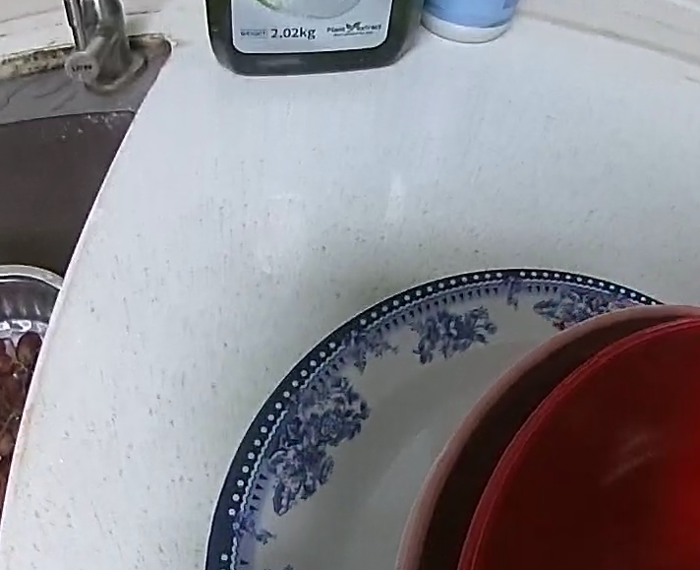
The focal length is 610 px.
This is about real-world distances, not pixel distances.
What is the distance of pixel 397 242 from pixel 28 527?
0.169 m

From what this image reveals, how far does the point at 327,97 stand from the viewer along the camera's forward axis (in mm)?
288

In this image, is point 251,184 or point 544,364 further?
point 251,184

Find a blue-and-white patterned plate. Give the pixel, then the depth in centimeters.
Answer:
[339,456], 16.5 centimeters

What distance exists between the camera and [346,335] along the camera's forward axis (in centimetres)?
18.1

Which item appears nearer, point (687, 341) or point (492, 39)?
point (687, 341)

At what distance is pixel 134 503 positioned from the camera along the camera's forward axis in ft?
0.577

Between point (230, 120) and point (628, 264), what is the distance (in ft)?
0.622

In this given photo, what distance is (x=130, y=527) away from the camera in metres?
0.171

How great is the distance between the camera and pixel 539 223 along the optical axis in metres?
0.246

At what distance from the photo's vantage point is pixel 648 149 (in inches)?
11.24

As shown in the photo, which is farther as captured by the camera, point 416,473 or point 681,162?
point 681,162

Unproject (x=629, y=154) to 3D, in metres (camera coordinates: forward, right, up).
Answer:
(0.281, 0.136, 0.074)

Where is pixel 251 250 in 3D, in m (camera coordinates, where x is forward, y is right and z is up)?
(0.232, -0.038, 0.014)

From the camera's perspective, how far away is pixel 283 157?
0.262 m

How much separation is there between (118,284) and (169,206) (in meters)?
0.041

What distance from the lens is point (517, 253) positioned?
0.776 feet

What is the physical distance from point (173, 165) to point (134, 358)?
9.5 centimetres
